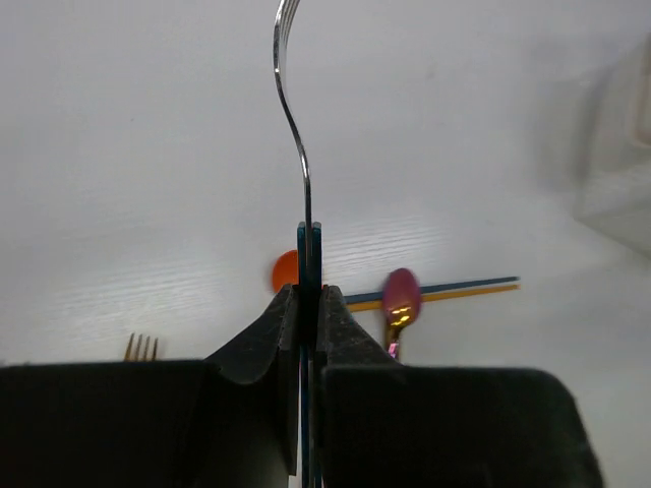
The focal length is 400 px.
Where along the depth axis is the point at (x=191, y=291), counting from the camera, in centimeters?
About 30.4 cm.

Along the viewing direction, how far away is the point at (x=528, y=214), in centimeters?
About 39.3 cm.

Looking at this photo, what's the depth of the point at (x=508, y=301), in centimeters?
About 37.2 cm.

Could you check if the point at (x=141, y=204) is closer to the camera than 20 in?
Yes.

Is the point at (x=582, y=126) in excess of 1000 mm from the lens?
No.

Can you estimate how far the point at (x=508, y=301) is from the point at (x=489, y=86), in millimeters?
About 218 mm.

